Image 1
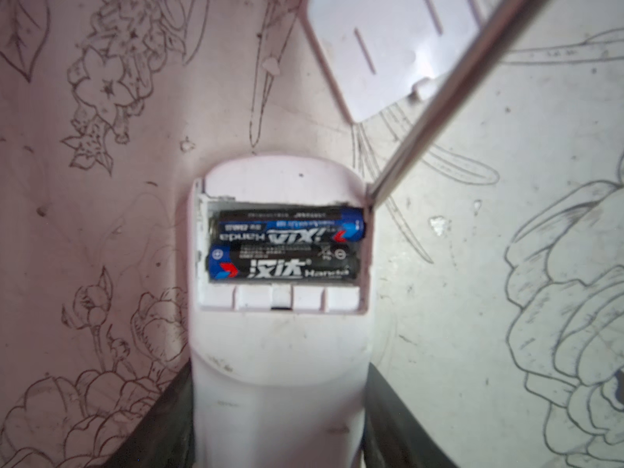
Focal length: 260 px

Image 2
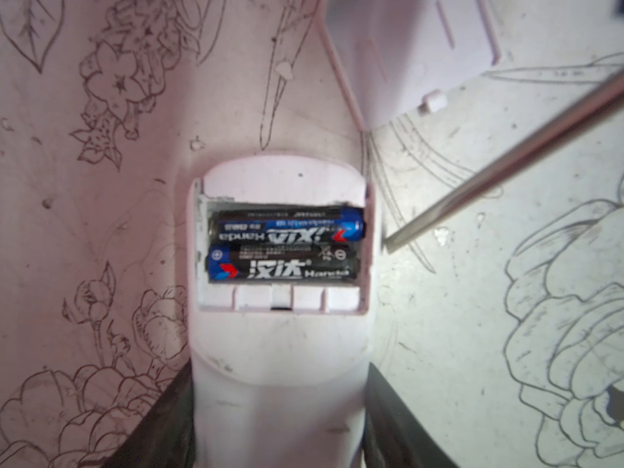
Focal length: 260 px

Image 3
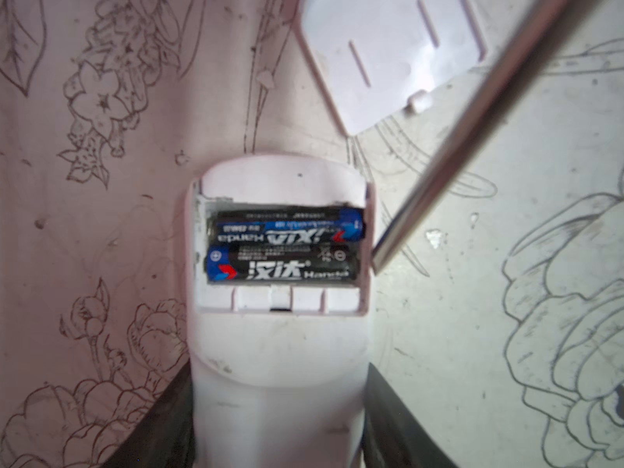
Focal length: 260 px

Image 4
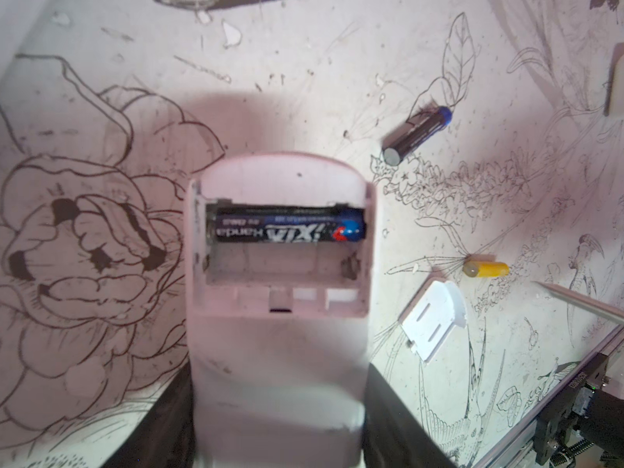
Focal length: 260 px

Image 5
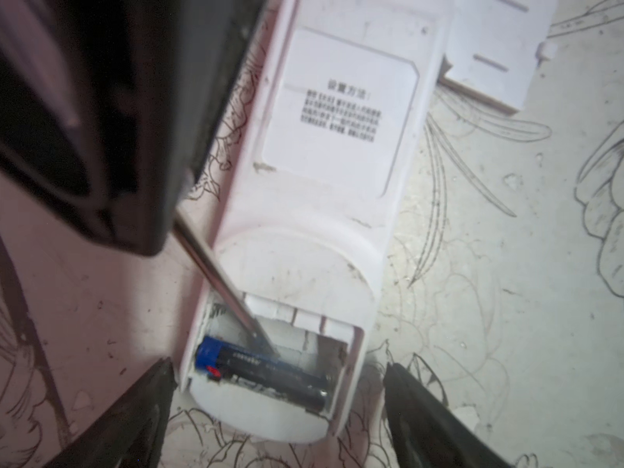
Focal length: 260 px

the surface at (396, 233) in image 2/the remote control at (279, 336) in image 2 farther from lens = the surface at (396, 233) in image 2
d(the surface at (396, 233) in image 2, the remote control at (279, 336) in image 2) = 5.2 centimeters
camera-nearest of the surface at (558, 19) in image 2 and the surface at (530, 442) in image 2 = the surface at (558, 19) in image 2
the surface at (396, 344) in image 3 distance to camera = 10.1 centimeters
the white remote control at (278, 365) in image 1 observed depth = 7.6 centimeters
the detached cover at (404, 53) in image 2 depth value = 8.8 centimeters
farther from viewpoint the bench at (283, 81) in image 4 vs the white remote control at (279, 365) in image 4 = the bench
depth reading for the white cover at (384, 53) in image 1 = 8.6 centimeters
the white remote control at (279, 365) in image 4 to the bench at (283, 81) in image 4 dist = 9.4 centimeters
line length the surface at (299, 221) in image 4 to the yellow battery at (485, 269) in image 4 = 17.7 centimeters
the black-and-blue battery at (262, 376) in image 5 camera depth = 8.5 centimeters
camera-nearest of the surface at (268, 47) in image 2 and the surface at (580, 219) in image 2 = the surface at (268, 47) in image 2
